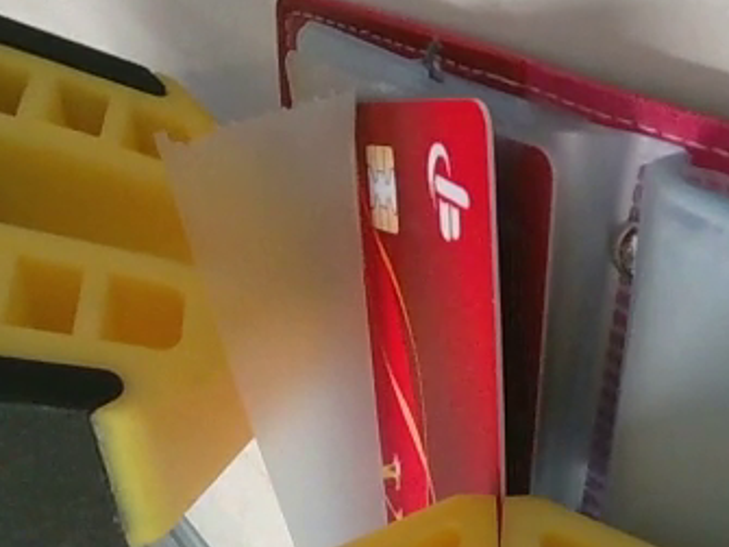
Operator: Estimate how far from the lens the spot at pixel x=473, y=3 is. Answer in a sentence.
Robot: In this image, the depth of the spot at pixel x=473, y=3 is roughly 11 centimetres.
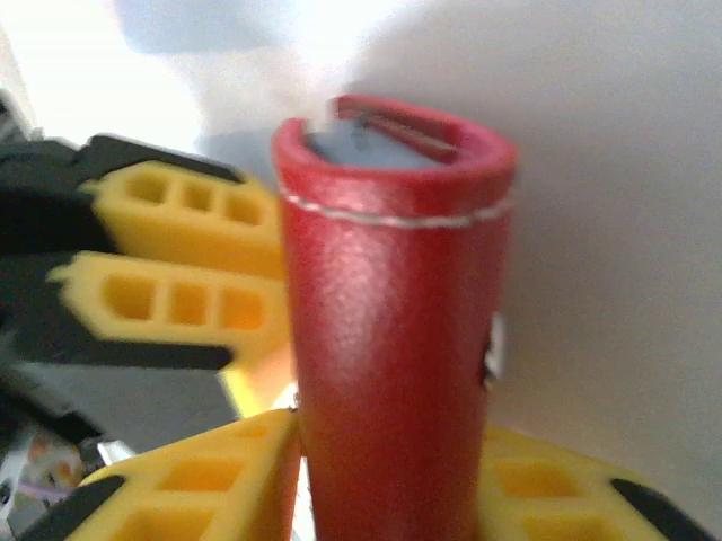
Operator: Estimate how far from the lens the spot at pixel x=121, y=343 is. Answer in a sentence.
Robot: In this image, the depth of the spot at pixel x=121, y=343 is roughly 8 centimetres.
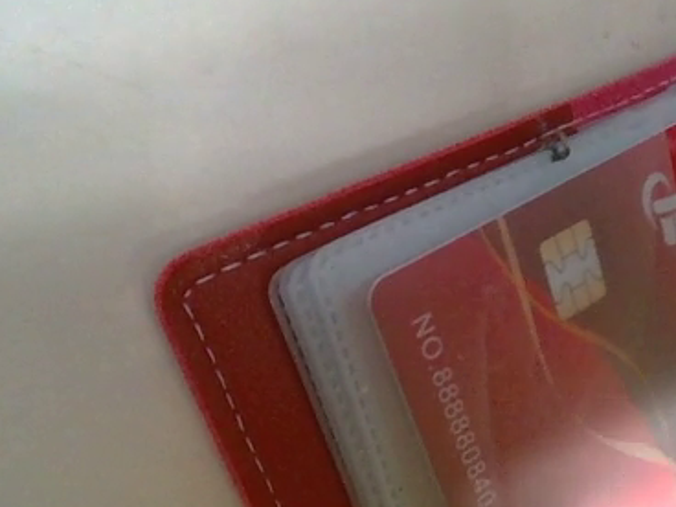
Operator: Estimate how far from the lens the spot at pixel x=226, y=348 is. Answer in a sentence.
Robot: In this image, the depth of the spot at pixel x=226, y=348 is roughly 8 centimetres.
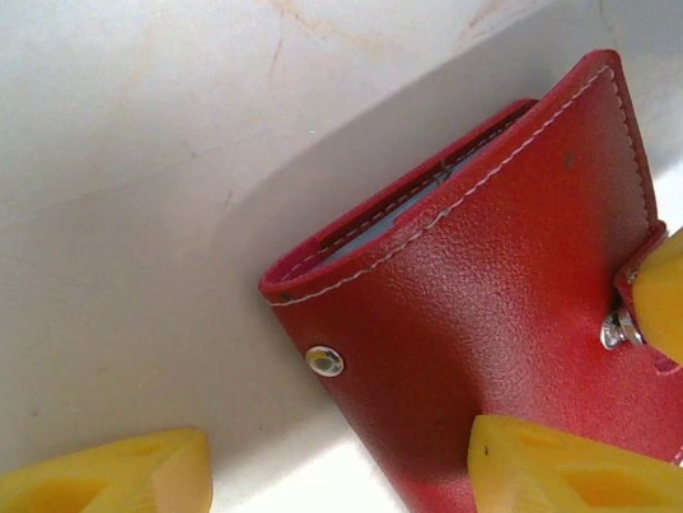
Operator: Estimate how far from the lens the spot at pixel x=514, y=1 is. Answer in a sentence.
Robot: In this image, the depth of the spot at pixel x=514, y=1 is roughly 10 centimetres.
